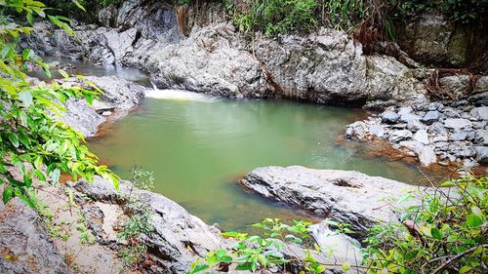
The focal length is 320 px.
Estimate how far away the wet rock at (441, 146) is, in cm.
683.2
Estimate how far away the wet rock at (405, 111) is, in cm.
841.4
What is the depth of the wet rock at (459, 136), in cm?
702.0
